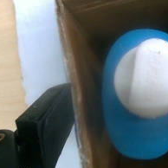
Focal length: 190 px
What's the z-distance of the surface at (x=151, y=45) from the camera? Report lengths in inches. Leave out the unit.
2.9

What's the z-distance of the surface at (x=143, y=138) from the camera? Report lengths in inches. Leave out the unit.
4.1

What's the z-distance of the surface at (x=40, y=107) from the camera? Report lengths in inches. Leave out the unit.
3.2

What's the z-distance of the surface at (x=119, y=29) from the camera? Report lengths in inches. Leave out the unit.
7.0

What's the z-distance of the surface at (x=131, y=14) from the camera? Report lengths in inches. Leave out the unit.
5.9

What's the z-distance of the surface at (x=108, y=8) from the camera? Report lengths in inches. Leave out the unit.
5.3

